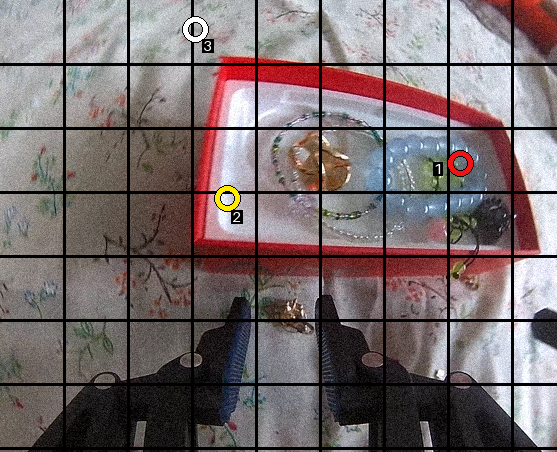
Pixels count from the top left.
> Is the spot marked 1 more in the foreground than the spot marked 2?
no
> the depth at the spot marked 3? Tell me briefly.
Approximately 208 mm.
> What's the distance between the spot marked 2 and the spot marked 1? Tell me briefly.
About 132 mm apart.
